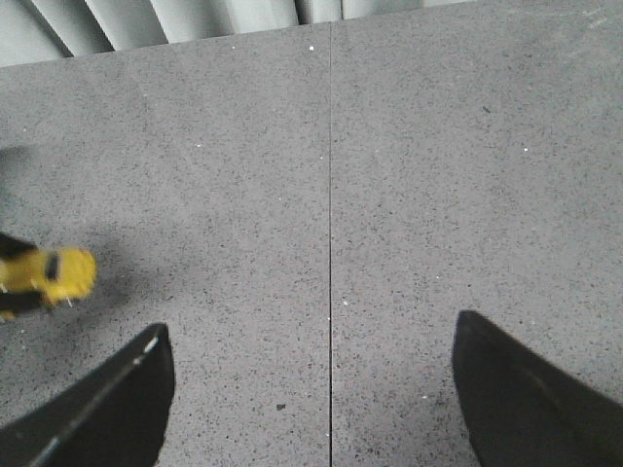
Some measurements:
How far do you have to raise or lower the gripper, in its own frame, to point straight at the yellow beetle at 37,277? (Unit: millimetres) Go 104 millimetres down.
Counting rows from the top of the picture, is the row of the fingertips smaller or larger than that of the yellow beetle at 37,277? The row number is larger for the fingertips.
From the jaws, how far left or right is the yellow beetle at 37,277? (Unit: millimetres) 219 millimetres to the left.
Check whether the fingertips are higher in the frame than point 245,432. Yes.
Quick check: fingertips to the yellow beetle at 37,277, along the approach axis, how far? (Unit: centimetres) Around 24.3 centimetres forward.
